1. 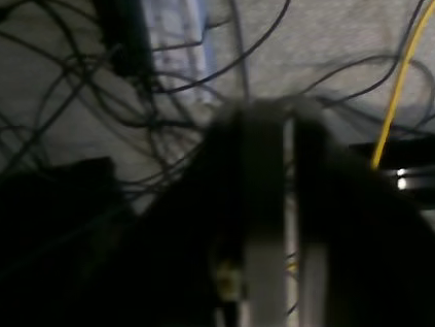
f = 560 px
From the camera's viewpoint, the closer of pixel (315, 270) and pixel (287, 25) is pixel (315, 270).
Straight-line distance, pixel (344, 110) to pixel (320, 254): 69 centimeters.
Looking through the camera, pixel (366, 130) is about 78 centimeters away.
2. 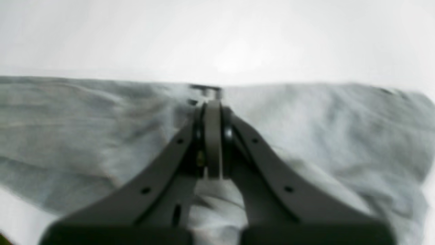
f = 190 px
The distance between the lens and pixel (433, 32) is 24 centimeters.
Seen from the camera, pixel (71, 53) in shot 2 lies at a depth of 25 centimeters.
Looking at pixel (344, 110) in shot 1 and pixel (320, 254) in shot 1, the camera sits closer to pixel (320, 254) in shot 1.
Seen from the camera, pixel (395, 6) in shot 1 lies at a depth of 65 centimeters.
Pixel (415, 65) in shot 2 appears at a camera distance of 23 centimeters.
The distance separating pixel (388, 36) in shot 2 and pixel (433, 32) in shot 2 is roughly 6 centimeters.
